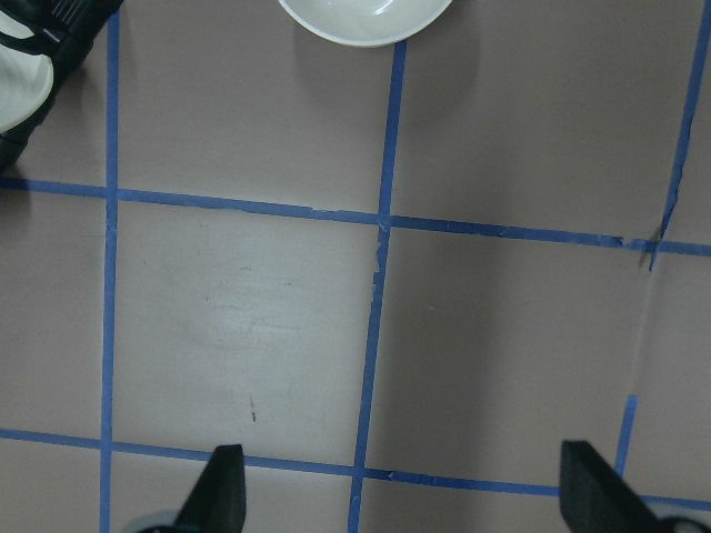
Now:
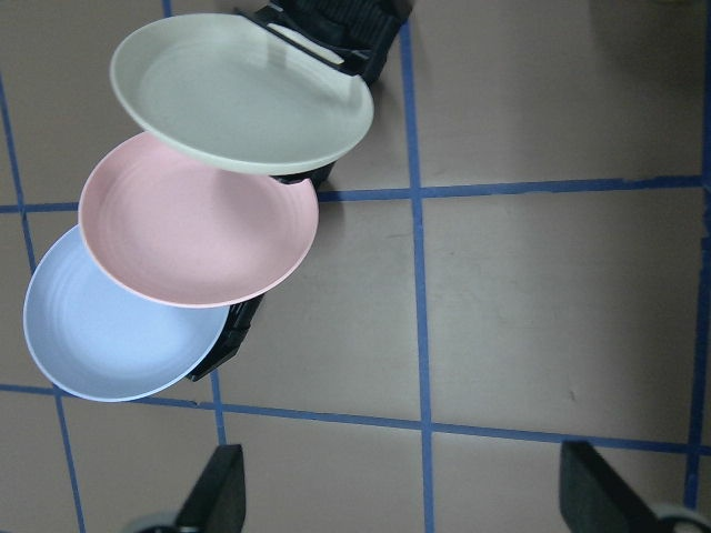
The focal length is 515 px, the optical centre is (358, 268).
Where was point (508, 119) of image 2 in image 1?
[210, 132]
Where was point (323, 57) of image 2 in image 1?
[2, 28]
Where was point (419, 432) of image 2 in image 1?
[98, 452]
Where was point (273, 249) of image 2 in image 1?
out of view
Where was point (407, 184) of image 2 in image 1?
[103, 183]
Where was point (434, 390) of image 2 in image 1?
[117, 406]
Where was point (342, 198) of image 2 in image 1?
[31, 187]
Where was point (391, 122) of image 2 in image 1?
[91, 114]
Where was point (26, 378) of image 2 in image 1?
out of view
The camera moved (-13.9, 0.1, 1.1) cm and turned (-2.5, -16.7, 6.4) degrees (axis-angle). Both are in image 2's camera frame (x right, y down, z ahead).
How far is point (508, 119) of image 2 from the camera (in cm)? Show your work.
Same point in image 1: (210, 132)
Lens distortion: small
Corrected for the turn = (210, 132) rotated by (2.5, 16.7, -6.4) degrees = (348, 123)
Parallax in x = 348 - 508 = -160 px
Pixels from centre = 348 - 358 = -10 px
Depth = (focal length * move right - pixels from centre * move ahead) / parallax = (515 * (-13.9) - (-10) * 1.1) / (-160) = (-7158.5 - (-11)) / (-160) = -7147.5 / (-160) = 44.7 cm
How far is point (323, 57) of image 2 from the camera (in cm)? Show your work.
Same point in image 1: (2, 28)
Lens distortion: small
Corrected for the turn = (2, 28) rotated by (2.5, 16.7, -6.4) degrees = (165, 65)
Parallax in x = 165 - 323 = -158 px
Pixels from centre = 165 - 358 = -193 px
Depth = (focal length * move right - pixels from centre * move ahead) / parallax = (515 * (-13.9) - (-193) * 1.1) / (-158) = (-7158.5 - (-212.3)) / (-158) = -6946.2 / (-158) = 44.0 cm
